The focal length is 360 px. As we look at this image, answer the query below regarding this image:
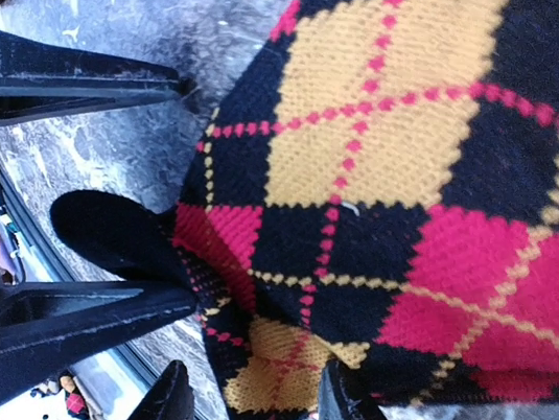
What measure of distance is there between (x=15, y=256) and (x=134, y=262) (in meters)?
0.426

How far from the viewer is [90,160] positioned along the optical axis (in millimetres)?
143

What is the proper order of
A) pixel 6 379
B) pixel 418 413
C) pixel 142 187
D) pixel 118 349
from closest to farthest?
pixel 6 379
pixel 418 413
pixel 142 187
pixel 118 349

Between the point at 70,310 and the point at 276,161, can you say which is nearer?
the point at 276,161

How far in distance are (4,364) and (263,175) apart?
2.79 inches

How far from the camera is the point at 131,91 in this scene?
77mm

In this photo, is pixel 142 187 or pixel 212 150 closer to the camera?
pixel 212 150

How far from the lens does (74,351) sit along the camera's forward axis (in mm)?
66

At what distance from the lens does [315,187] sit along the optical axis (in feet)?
0.219

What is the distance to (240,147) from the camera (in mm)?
75

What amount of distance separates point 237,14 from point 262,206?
0.145 ft

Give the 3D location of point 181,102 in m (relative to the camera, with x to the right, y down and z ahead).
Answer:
(-0.027, -0.030, 0.095)

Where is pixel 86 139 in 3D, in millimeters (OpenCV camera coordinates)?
(-84, -32, 139)

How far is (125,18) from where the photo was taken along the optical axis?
0.310 feet

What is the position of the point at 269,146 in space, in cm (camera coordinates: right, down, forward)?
(-0.2, -1.2, 7.0)

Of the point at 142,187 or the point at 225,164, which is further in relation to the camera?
the point at 142,187

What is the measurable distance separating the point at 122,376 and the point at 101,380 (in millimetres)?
120

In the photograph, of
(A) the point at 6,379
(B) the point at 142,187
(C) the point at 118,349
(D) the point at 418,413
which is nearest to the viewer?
(A) the point at 6,379

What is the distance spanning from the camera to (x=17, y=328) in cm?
6.3

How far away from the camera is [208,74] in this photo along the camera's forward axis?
0.278 ft

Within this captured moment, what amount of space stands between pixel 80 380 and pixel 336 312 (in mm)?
591

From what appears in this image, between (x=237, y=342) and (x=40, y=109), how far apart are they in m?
0.089

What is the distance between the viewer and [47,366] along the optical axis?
0.205ft
